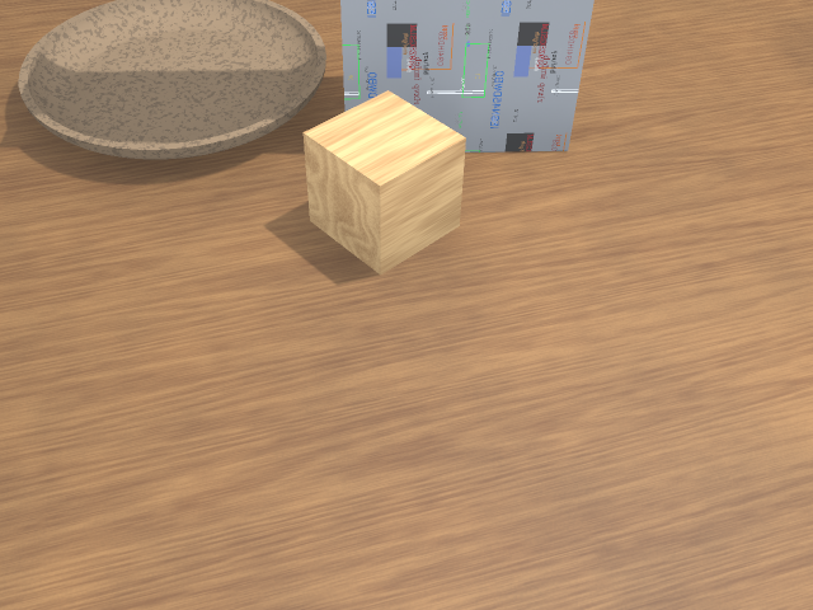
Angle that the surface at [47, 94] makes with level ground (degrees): 35
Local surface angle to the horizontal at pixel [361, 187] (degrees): 90
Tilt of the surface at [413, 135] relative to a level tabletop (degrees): 0
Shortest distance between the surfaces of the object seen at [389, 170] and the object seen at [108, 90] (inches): 2
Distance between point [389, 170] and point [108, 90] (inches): 7
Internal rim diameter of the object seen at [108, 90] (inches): 5
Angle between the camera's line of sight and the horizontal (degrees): 46
